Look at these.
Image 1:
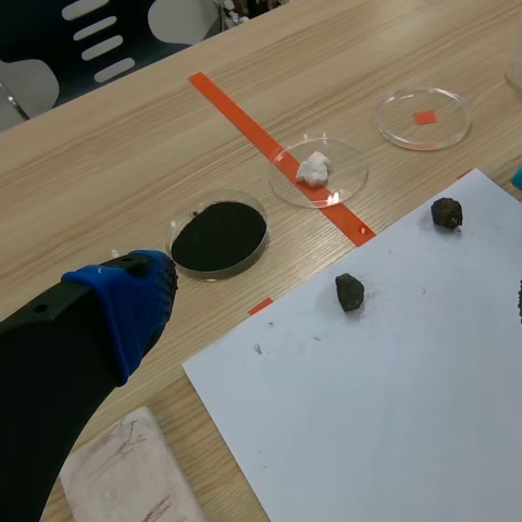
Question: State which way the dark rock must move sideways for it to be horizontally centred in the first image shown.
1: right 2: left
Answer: 2

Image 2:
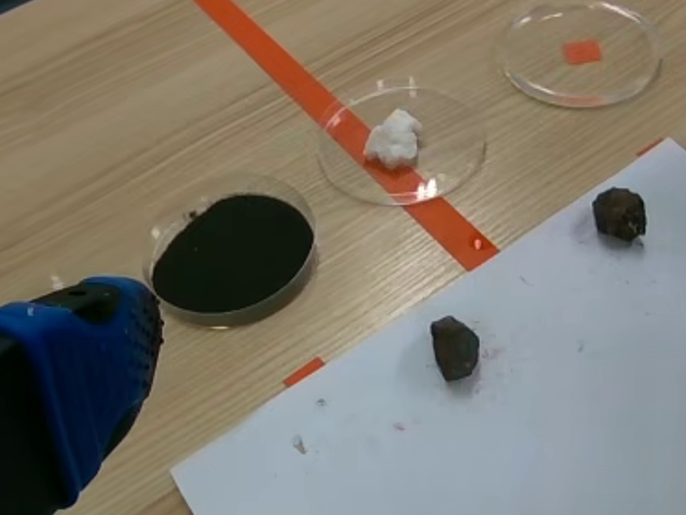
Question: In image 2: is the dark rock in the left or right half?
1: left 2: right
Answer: 2

